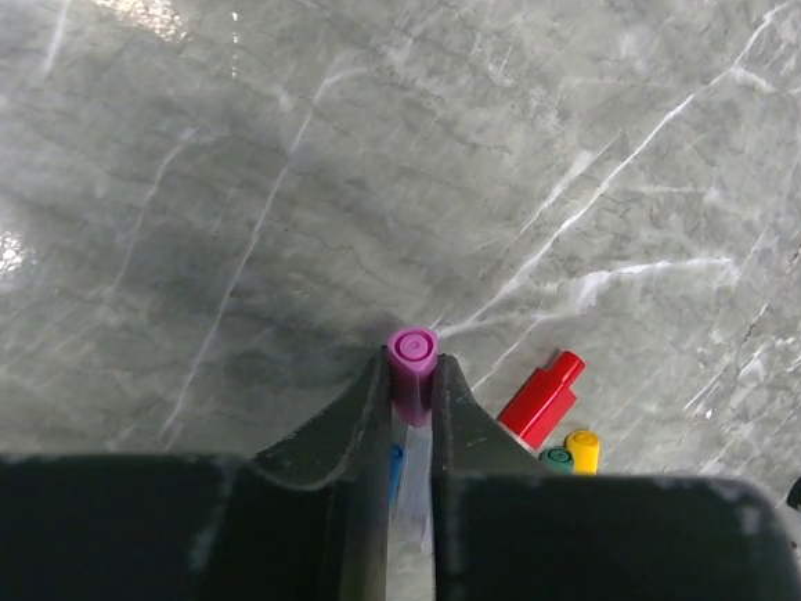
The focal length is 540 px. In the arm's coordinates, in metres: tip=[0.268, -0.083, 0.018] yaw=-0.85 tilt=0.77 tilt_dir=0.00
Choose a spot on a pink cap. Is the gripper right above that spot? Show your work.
Pink cap: pixel (412, 353)
Spot straight below the gripper: (401, 352)
Error right in the picture ≈ -0.009 m (as if seen from straight overhead; perspective puts the point's pixel right of the landing spot)
Error up in the picture ≈ 0.011 m
Picture right, in the arm's axes = (cos(yaw), sin(yaw)) = (cos(-0.85), sin(-0.85)) = (0.660, -0.751)
Picture up, in the arm's axes = (-sin(yaw), cos(yaw)) = (0.751, 0.660)
Move = error right × picture right + error up × picture up = -0.009 × (0.660, -0.751) + 0.011 × (0.751, 0.660) = (0.002, 0.014) m
New position = tip + move = (0.268, -0.083) + (0.002, 0.014) = (0.270, -0.069) m
Distance to move = √(0.002² + 0.014²) = 0.014 m
Lined up (within 0.02 m)? 0.014 < 0.02, so yes
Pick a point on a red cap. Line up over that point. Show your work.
Red cap: pixel (542, 398)
Spot straight below the gripper: (401, 352)
Error right in the picture ≈ 0.046 m
Error up in the picture ≈ -0.023 m
Picture right, in the arm's axes = (cos(yaw), sin(yaw)) = (cos(-0.85), sin(-0.85)) = (0.660, -0.751)
Picture up, in the arm's axes = (-sin(yaw), cos(yaw)) = (0.751, 0.660)
Move = error right × picture right + error up × picture up = 0.046 × (0.660, -0.751) + (-0.023) × (0.751, 0.660) = (0.013, -0.050) m
New position = tip + move = (0.268, -0.083) + (0.013, -0.050) = (0.281, -0.133) m
Distance to move = √(0.013² + (-0.050)²) = 0.052 m
Lined up before moving (within 0.02 m)? 0.052 ≥ 0.02, so no
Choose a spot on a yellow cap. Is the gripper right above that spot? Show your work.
Yellow cap: pixel (583, 449)
Spot straight below the gripper: (401, 352)
Error right in the picture ≈ 0.071 m
Error up in the picture ≈ -0.053 m
Picture right, in the arm's axes = (cos(yaw), sin(yaw)) = (cos(-0.85), sin(-0.85)) = (0.660, -0.751)
Picture up, in the arm's axes = (-sin(yaw), cos(yaw)) = (0.751, 0.660)
Move = error right × picture right + error up × picture up = 0.071 × (0.660, -0.751) + (-0.053) × (0.751, 0.660) = (0.007, -0.088) m
New position = tip + move = (0.268, -0.083) + (0.007, -0.088) = (0.275, -0.171) m
Distance to move = √(0.007² + (-0.088)²) = 0.088 m
Lined up (within 0.02 m)? 0.088 ≥ 0.02, so no
